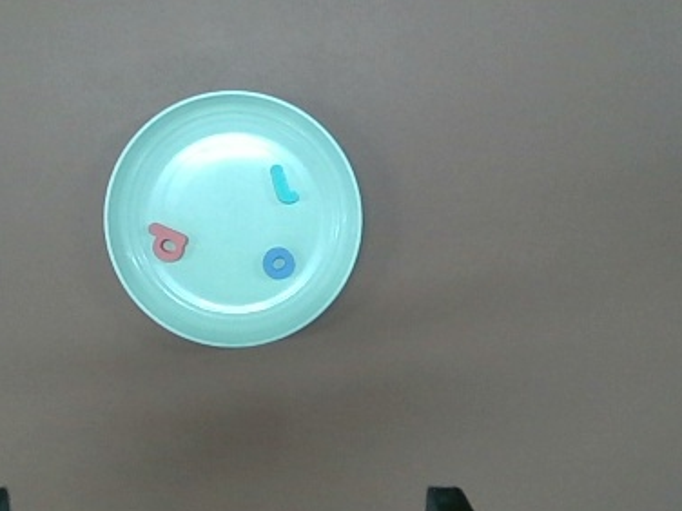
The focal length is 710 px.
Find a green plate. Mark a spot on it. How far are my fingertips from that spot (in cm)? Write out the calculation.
Where the fingertips would meet: at (220, 503), depth ≈ 16.4 cm
Green plate: at (233, 194), depth ≈ 55.6 cm
Ahead = object depth - fingertip depth = 55.6 - 16.4 = 39.2 cm
Right of the fingertips ≈ -1.5 cm
Down from the fingertips ≈ -9.6 cm
Straight-line distance = √(ahead² + right² + down²) = √(39.2² + (-1.5)² + (-9.6)²) = 40.4 cm
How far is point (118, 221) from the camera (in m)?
0.543
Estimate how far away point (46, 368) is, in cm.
57.1
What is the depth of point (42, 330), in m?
0.568
